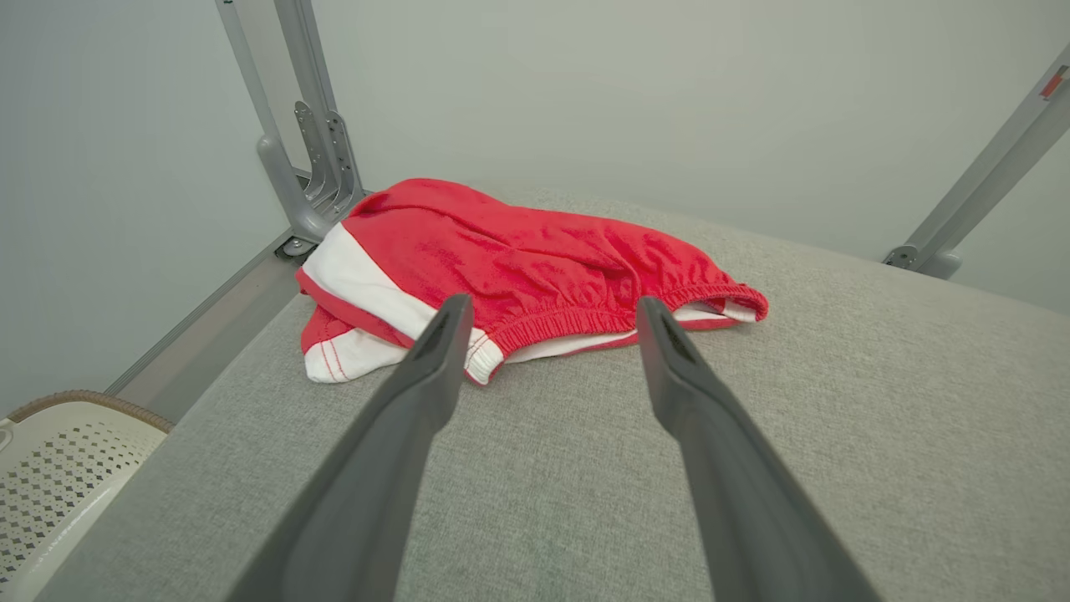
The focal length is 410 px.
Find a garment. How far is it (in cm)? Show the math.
Location: (555, 270)
Edges: (297, 279), (746, 286)
Apparent span = √((746 - 297)² + (286 - 279)²) = 449 px
Actual span ≈ 28.6 cm
Distance = focal length · actual span / apparent span = 410 · 28.6 / 449 = 26.1 cm
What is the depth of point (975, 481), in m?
0.202
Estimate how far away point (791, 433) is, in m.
0.217
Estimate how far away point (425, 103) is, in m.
0.673
